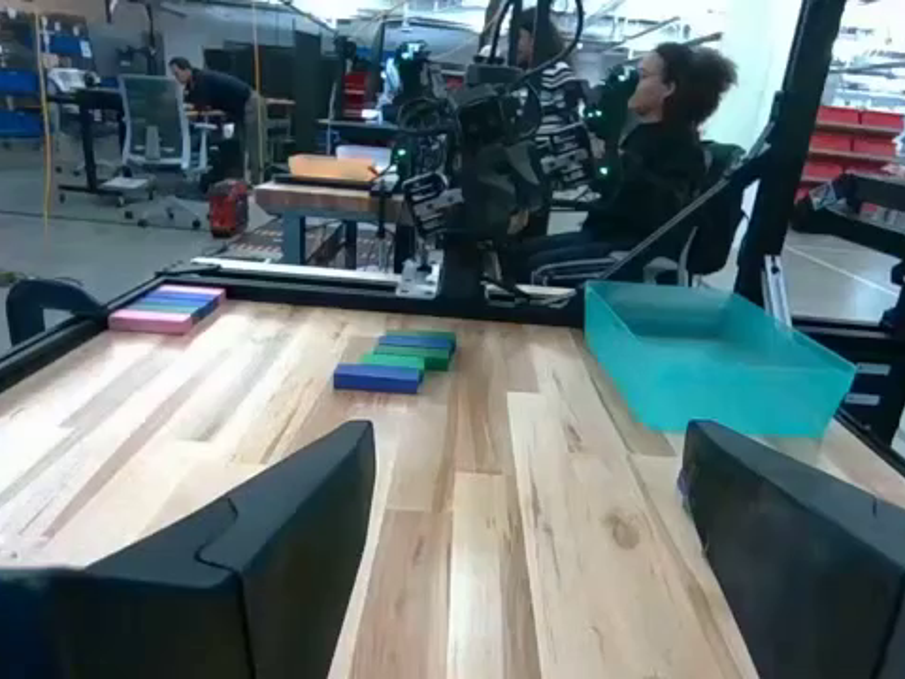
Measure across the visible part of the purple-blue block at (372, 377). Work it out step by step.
Physical size ≈ 7.6 cm
Edges: (334, 375), (419, 381)
Size in pixels = sqrt((419 - 334)^2 + (381 - 375)^2) = 85 px
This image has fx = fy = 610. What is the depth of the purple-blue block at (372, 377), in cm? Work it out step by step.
Depth = focal length * physical size / size in pixels = 610 * 7.6 / 85 = 54.5 cm
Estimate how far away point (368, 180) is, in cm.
187.2
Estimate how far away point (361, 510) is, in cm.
9.5
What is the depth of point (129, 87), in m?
4.435
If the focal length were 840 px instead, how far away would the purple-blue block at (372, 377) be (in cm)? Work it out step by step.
Depth = focal length * physical size / size in pixels = 840 * 7.6 / 85 = 75.1 cm
